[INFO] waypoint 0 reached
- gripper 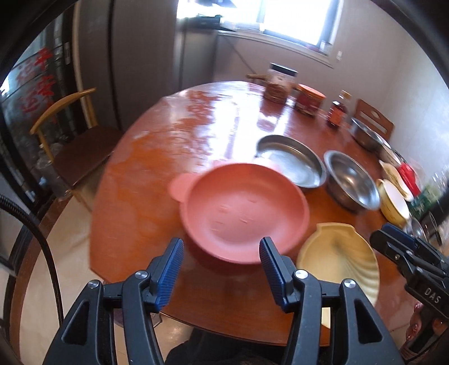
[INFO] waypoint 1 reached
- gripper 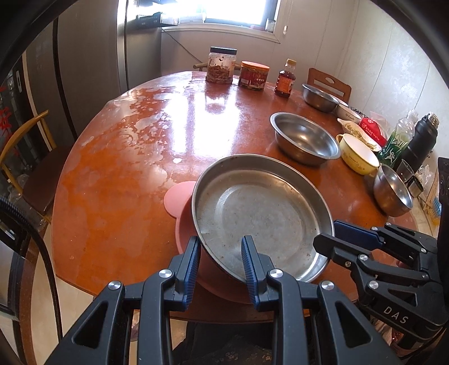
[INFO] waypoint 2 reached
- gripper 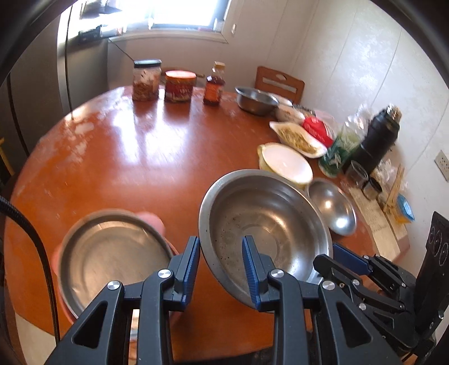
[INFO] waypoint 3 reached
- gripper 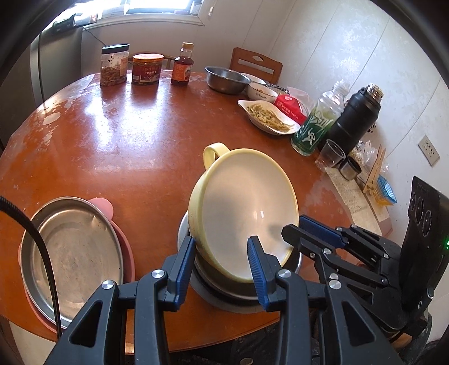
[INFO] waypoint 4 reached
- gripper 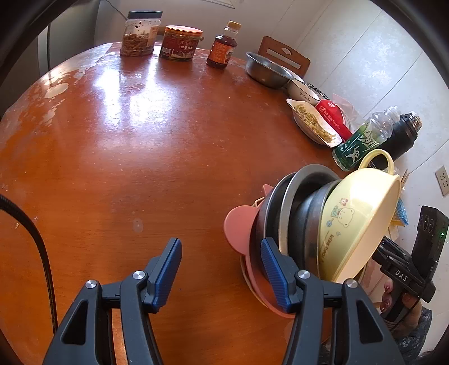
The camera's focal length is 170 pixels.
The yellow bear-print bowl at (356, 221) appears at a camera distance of 3.2 inches.
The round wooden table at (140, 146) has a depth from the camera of 7.3 inches.
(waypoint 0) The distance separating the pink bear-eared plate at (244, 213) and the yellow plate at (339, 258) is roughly 6.1 inches.
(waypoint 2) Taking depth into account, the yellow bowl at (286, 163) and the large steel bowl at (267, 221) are 8.4 inches apart.
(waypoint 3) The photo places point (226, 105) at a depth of 17.9 inches.
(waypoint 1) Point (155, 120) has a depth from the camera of 12.0 inches.
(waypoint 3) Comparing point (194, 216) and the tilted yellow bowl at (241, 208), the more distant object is the tilted yellow bowl at (241, 208).
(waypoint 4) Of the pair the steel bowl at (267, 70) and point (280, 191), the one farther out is the steel bowl at (267, 70).
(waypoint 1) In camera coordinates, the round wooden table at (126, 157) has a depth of 9.1 inches.
